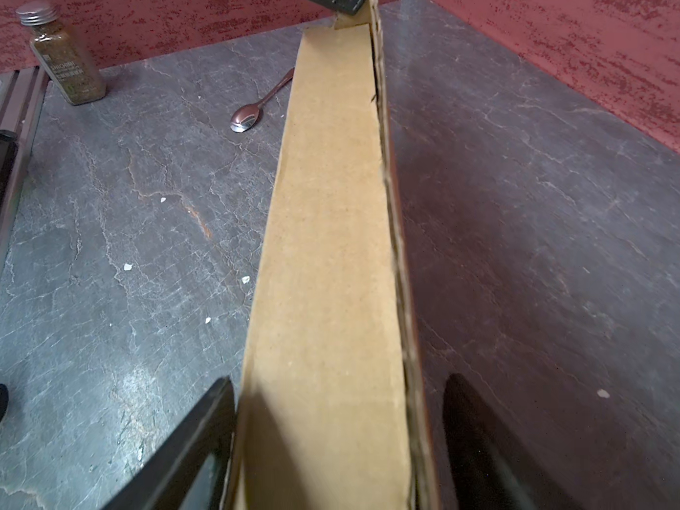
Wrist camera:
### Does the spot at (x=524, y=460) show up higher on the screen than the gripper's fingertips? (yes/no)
no

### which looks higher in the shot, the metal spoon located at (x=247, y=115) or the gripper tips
the metal spoon located at (x=247, y=115)

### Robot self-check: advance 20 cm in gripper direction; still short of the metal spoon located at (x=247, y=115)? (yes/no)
yes

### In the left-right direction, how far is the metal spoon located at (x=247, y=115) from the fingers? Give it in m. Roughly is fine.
left by 0.12 m

